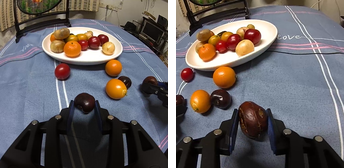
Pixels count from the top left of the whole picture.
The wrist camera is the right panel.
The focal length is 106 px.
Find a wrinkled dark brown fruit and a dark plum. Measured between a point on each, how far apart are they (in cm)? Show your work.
Wrinkled dark brown fruit: at (252, 122), depth ≈ 9.4 cm
Dark plum: at (221, 98), depth ≈ 14.3 cm
Offset in the image plane ≈ 4.7 cm
Depth offset = 14.3 − 9.4 = 4.9 cm
Total distance = √(offset in the image plane² + depth offset²) = √(4.7² + 4.9²) = 6.8 cm
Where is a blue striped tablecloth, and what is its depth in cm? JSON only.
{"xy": [314, 85], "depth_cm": 15.3}
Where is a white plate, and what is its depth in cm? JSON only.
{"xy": [227, 62], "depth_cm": 17.3}
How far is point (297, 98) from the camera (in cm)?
14.6
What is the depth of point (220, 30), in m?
0.33
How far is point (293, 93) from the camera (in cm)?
15.1
